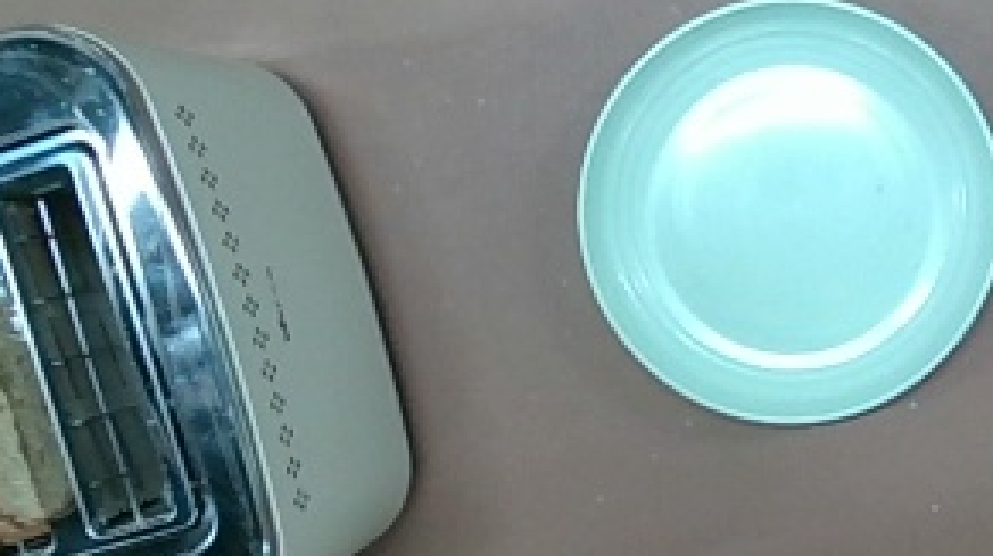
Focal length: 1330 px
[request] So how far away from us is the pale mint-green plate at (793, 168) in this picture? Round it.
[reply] About 0.63 m.
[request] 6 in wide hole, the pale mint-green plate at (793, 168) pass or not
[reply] Nope.
